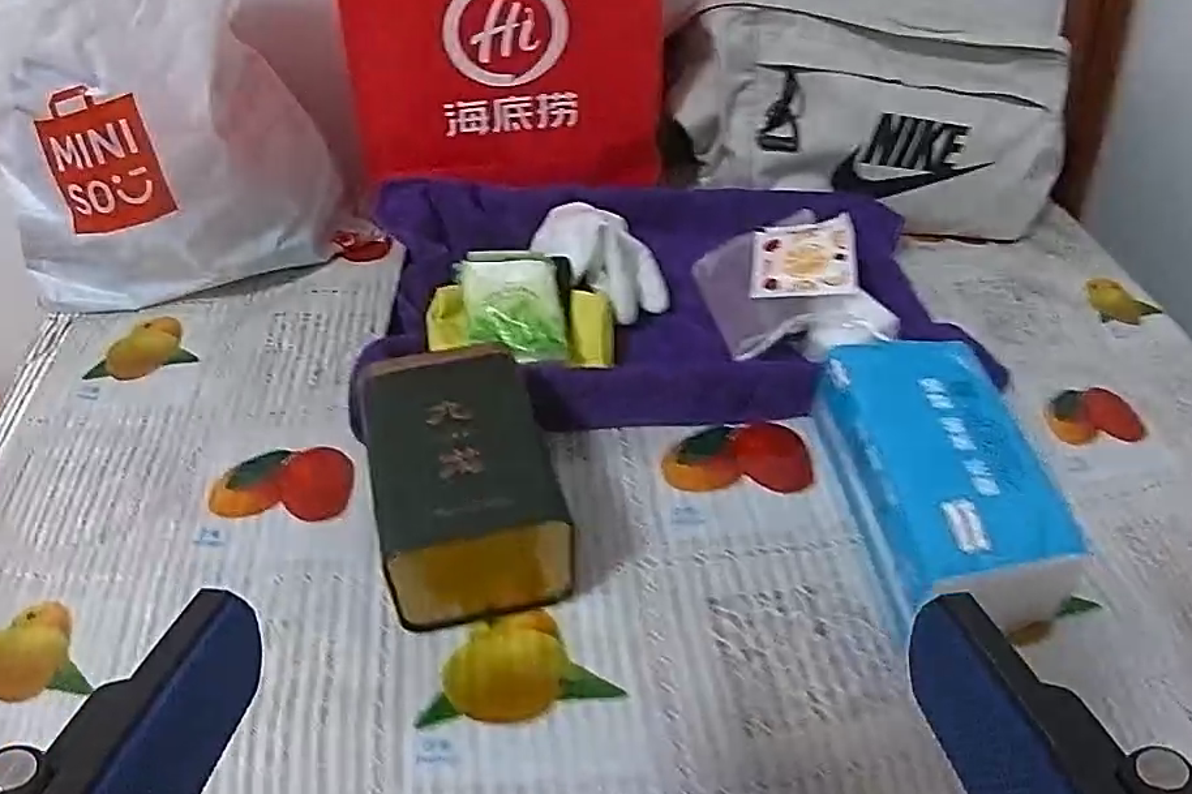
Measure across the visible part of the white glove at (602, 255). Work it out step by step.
Real size ≈ 9.9 cm
Edges: (550, 210), (666, 311)
Size in the image = √((666 − 550)² + (311 − 210)²) = 154 px
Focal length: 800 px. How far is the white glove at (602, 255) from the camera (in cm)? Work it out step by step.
Depth = focal length × real size / size in the image = 800 × 9.9 / 154 = 51.4 cm
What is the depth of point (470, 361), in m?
0.39
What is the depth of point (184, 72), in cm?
41.7
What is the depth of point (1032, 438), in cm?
43.4
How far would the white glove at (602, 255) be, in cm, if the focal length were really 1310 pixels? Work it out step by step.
Depth = focal length × real size / size in the image = 1310 × 9.9 / 154 = 84.2 cm
